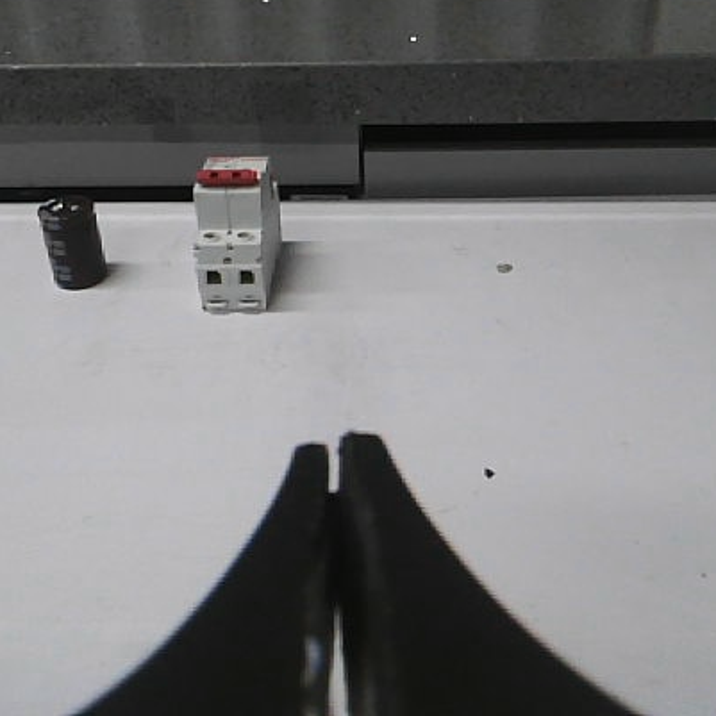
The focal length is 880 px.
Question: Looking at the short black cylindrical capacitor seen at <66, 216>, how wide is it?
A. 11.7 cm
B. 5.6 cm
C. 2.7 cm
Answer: C. 2.7 cm

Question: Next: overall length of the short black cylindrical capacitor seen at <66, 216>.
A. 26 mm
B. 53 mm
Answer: B. 53 mm

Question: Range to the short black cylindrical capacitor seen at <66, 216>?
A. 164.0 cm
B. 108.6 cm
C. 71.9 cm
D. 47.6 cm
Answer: D. 47.6 cm

